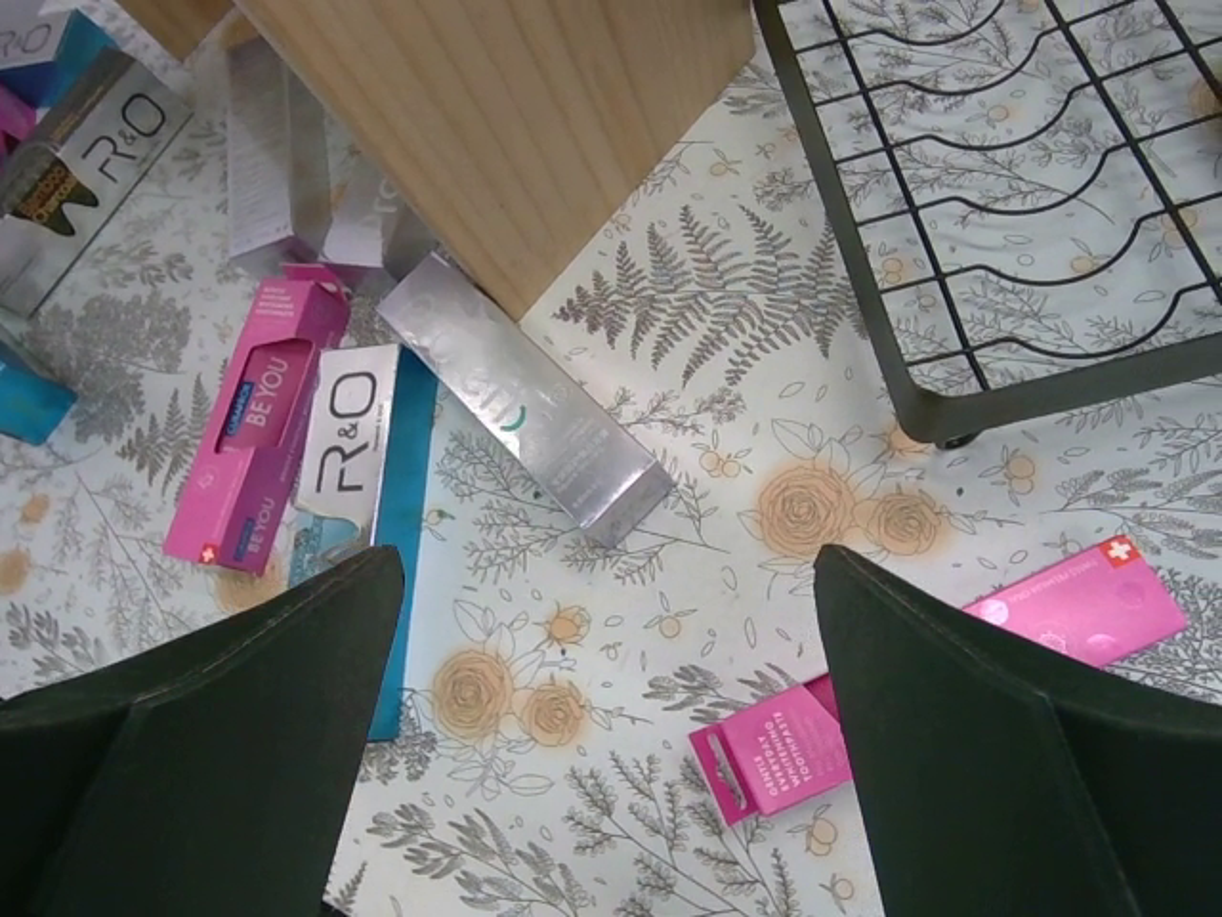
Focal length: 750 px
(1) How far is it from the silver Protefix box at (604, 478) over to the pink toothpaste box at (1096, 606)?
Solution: 7.3 inches
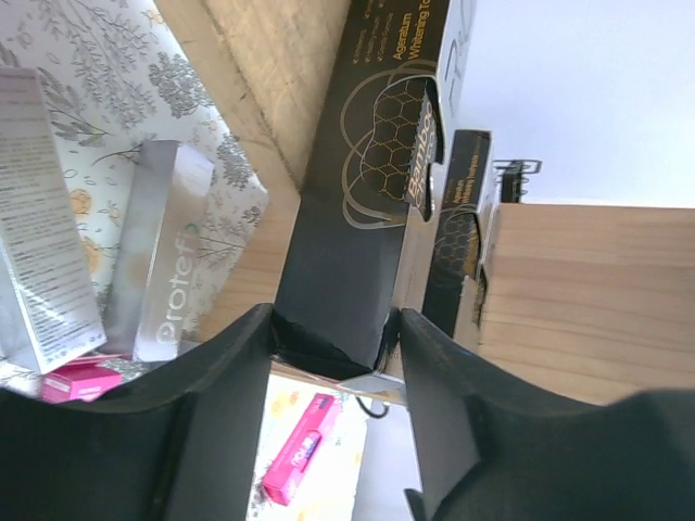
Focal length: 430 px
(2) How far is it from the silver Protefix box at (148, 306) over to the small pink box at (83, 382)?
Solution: 2.6 inches
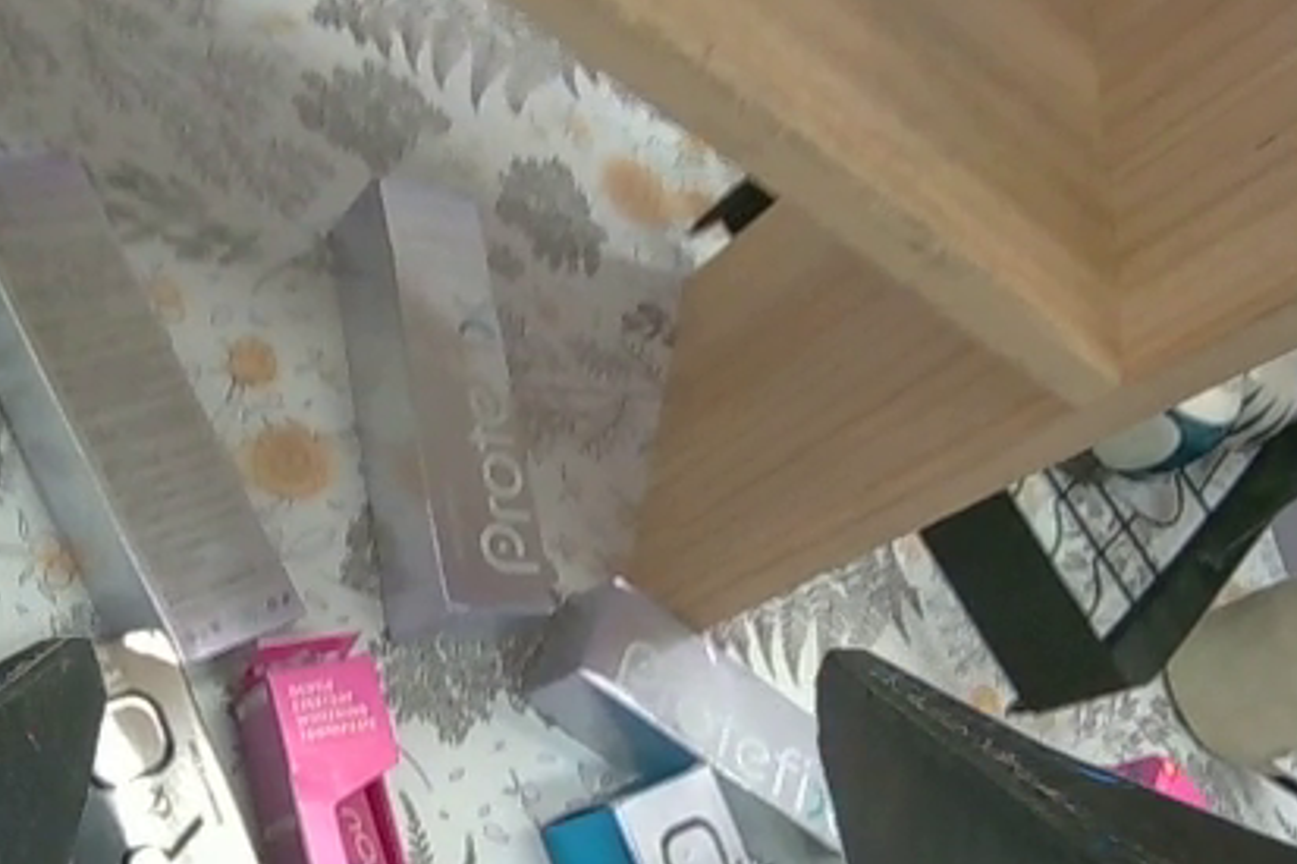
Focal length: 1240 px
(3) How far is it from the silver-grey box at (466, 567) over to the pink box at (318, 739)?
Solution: 3.1 inches
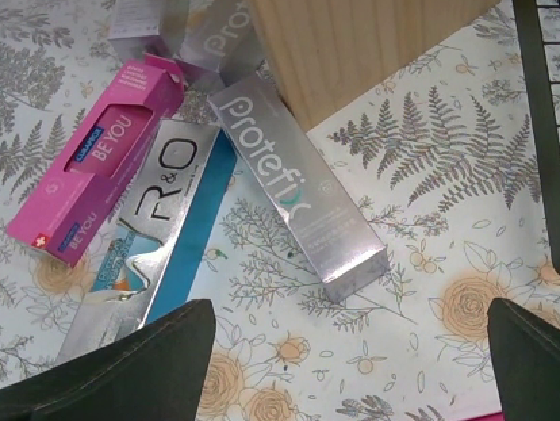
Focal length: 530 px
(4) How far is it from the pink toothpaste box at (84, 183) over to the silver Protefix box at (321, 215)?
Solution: 6.8 inches
